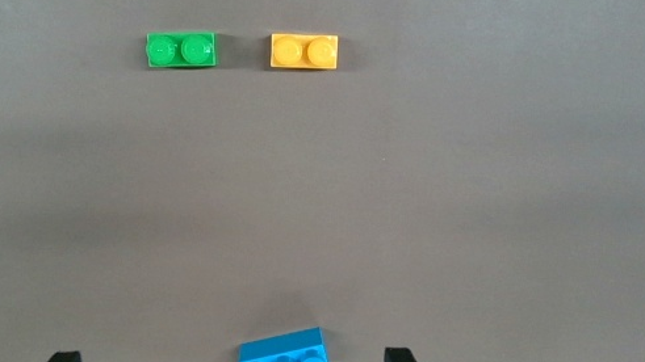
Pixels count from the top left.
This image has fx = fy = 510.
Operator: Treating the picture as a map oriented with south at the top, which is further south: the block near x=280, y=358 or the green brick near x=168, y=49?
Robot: The green brick
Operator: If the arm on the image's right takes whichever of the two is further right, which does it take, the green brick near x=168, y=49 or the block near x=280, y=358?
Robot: The block
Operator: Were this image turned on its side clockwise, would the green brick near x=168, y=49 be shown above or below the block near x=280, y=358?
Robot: Above
